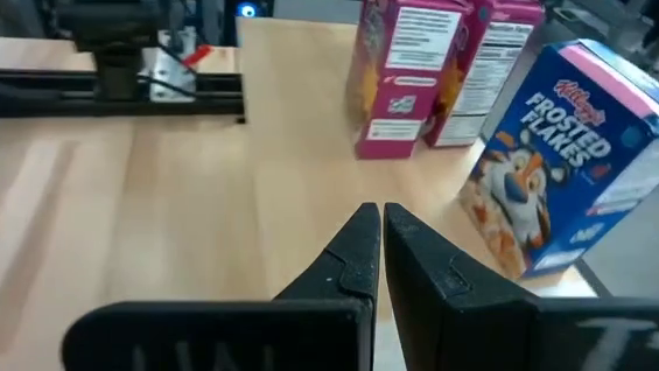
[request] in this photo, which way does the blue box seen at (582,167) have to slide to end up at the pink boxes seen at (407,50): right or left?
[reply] left
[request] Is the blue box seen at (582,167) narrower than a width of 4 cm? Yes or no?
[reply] No.
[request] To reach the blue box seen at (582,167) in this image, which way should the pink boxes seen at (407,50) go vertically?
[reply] down
